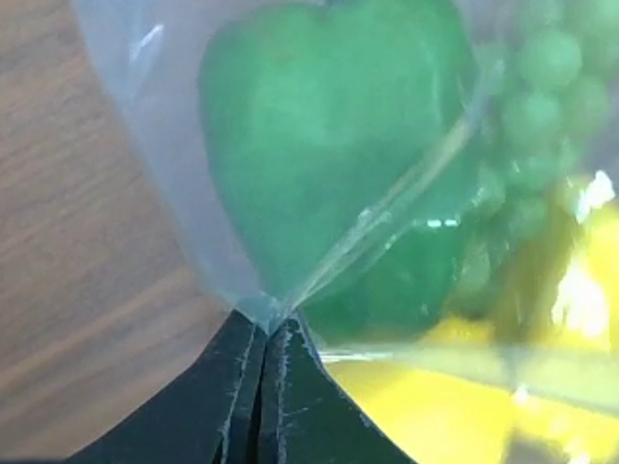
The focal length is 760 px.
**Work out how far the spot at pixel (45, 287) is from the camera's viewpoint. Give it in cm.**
29 centimeters

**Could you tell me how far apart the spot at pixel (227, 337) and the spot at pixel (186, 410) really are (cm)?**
3 centimeters

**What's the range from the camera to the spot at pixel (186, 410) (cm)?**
9 centimeters

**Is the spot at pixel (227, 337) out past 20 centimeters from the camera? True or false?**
false

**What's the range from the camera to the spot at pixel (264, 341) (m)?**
0.12 meters

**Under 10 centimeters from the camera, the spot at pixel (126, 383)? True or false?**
false

